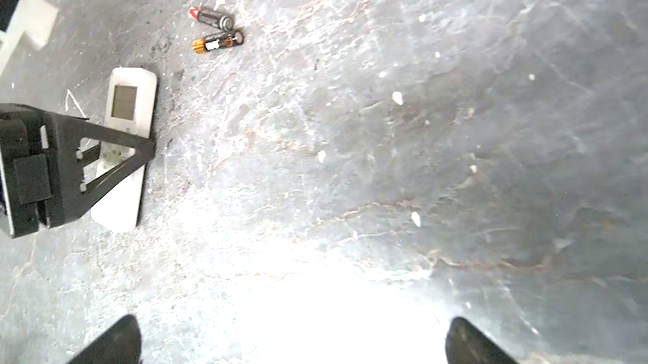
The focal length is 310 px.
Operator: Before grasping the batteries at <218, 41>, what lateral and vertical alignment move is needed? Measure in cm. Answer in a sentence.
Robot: Lining up the fingers on the batteries at <218, 41> means moving them 5.3 centimeters to the left and 5.6 centimeters up.
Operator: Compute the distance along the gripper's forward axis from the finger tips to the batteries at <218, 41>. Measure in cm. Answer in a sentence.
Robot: The gripper's remaining advance to be level with the batteries at <218, 41> is 16.9 centimeters.
